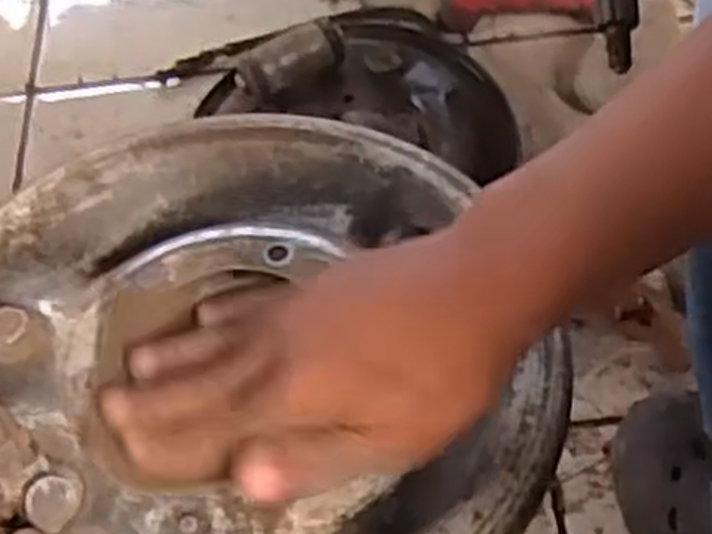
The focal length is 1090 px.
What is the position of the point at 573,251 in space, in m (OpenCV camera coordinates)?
(0.074, -0.005, 0.373)

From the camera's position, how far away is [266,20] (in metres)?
1.080

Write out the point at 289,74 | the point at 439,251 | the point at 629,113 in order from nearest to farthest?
the point at 629,113 < the point at 439,251 < the point at 289,74

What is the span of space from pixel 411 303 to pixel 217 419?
0.297 ft

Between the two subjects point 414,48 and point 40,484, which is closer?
point 40,484

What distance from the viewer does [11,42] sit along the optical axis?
1070mm

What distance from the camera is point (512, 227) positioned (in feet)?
1.244

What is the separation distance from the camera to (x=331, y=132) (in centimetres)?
52.7

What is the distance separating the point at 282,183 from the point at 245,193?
19mm

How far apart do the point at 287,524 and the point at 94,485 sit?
0.076 meters

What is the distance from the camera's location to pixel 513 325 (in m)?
0.378

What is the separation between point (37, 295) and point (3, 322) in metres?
0.034

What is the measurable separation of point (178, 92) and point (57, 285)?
553mm

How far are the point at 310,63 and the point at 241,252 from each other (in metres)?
0.453

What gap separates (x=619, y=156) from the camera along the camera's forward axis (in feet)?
1.193

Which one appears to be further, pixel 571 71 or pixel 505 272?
pixel 571 71

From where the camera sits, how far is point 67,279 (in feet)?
1.636

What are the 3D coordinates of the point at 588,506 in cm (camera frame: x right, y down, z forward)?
(15.8, 16.3, 73.4)

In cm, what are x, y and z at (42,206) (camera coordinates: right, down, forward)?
(-14.4, -2.7, 50.5)

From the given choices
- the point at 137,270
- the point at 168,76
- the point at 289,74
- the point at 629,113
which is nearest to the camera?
the point at 629,113

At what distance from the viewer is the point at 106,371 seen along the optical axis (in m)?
0.455

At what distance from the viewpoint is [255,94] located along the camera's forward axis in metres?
0.927
